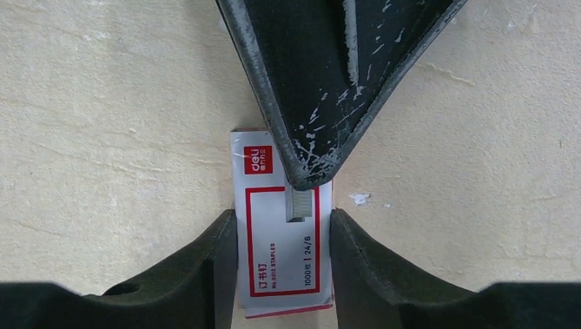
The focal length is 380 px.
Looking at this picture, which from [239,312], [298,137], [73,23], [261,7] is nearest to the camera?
[261,7]

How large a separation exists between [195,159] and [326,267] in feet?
0.217

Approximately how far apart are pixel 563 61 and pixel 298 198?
12.4cm

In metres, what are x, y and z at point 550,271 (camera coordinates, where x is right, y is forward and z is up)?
(0.120, 0.171, -0.049)

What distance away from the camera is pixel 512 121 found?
15.8 cm

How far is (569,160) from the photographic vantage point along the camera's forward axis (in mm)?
163

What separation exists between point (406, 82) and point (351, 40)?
0.072 metres

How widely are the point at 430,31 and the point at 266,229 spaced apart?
0.275 ft

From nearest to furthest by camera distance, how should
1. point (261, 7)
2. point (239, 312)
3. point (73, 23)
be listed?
point (261, 7) → point (73, 23) → point (239, 312)

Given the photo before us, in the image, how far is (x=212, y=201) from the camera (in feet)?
0.496

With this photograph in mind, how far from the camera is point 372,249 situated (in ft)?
0.321

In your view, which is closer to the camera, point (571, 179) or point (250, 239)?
point (250, 239)

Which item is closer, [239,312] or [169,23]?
[169,23]

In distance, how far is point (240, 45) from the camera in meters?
0.076

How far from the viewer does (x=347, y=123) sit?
101 mm

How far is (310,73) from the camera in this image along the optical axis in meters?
0.090

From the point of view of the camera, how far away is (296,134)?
99 millimetres

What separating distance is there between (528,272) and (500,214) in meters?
0.033

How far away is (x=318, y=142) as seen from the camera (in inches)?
4.03

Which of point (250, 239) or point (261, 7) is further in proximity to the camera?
point (250, 239)

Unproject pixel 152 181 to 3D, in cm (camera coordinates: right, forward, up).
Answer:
(-5.4, 14.8, -0.7)

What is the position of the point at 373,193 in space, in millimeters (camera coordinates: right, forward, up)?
(34, 157, -12)
